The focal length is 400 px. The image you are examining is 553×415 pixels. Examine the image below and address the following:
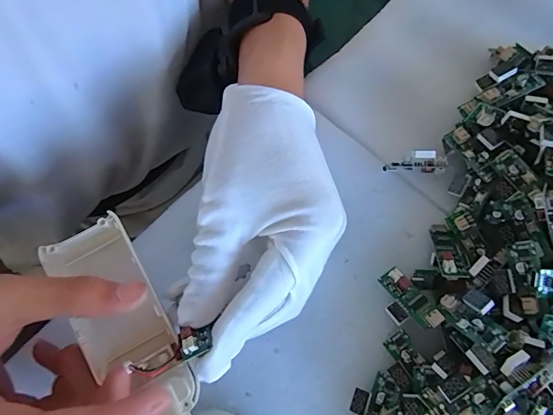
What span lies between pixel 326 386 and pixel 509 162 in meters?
0.16

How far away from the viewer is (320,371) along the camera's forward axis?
22.2cm

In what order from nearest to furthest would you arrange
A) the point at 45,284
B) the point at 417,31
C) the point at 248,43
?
the point at 45,284, the point at 248,43, the point at 417,31

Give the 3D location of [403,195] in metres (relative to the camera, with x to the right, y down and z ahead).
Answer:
(0.080, -0.007, 0.251)

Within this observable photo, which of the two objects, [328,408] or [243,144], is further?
[328,408]

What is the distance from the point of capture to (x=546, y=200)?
201mm

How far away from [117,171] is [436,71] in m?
0.24

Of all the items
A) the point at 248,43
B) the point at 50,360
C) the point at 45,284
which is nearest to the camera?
the point at 45,284

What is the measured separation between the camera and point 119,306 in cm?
18.5

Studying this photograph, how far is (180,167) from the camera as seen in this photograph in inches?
15.75

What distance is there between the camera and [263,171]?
188mm

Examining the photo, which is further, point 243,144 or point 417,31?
point 417,31

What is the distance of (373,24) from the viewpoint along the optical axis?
0.30m

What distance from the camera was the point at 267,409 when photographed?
0.22 metres

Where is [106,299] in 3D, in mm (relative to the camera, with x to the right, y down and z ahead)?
(-77, 42, 185)

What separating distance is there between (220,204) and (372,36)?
0.636 ft

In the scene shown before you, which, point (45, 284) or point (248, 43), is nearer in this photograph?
point (45, 284)

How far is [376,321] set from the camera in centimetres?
22.8

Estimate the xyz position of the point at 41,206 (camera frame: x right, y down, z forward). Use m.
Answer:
(-0.168, -0.001, 0.292)

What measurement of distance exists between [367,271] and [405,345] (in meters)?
0.05

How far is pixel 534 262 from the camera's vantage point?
0.20 metres

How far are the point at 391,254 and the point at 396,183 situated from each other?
0.152ft

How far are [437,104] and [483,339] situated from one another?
155 mm
